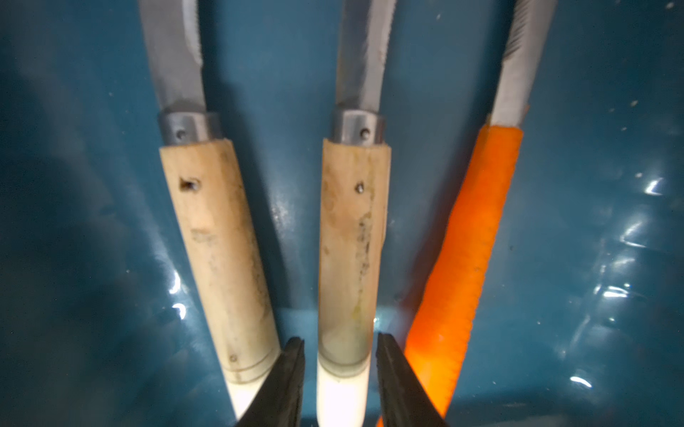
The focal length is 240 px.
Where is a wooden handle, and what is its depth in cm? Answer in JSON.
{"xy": [200, 166], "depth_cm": 7.1}
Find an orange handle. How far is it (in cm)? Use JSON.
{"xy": [438, 338], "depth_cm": 10.1}
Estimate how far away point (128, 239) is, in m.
0.092
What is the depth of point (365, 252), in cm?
7.6
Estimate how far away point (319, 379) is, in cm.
9.8
